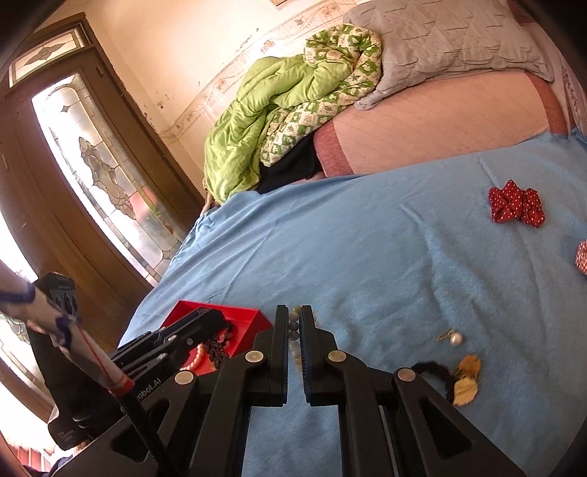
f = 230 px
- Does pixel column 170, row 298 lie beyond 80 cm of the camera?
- No
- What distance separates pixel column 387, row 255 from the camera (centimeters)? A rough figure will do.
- ~29 cm
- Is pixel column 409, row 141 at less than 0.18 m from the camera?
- No
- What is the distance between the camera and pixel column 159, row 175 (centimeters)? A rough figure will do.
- ~106 cm
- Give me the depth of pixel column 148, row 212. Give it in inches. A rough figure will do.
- ~40 in
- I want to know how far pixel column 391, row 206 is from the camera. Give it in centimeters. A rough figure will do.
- ~36 cm
